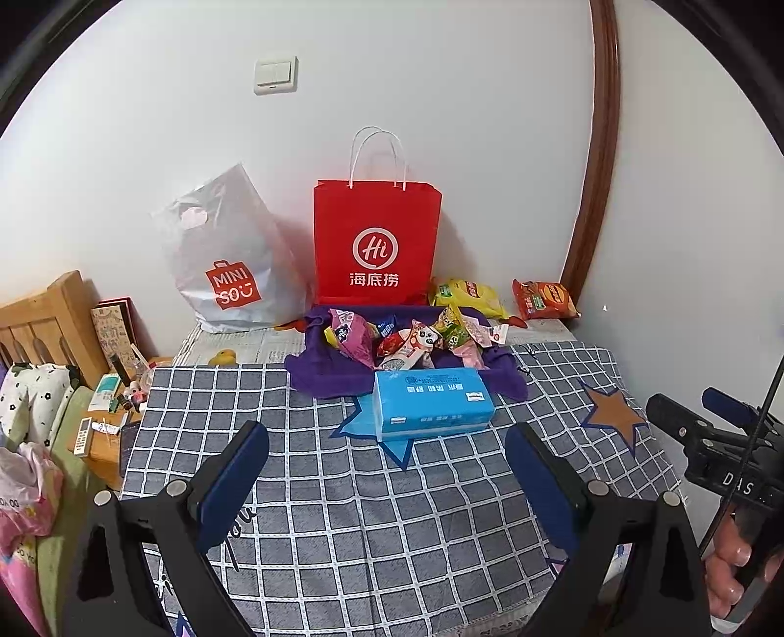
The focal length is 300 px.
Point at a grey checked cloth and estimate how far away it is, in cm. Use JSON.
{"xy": [373, 529], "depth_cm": 28.7}
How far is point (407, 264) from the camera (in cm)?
56.8
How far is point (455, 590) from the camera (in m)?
0.23
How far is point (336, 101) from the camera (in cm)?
45.6
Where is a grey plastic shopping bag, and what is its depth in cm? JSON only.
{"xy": [226, 260], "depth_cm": 45.7}
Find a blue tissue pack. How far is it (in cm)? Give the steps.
Pixel: (431, 402)
Opposite edges: (431, 369), (436, 435)
Span in pixels = √((436 - 431)² + (435 - 369)²) = 66 px
Real span ≈ 9.2 cm
Depth = focal length × real span / span in pixels = 300 × 9.2 / 66 = 41.8 cm
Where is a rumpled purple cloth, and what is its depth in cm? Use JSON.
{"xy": [324, 378], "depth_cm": 42.9}
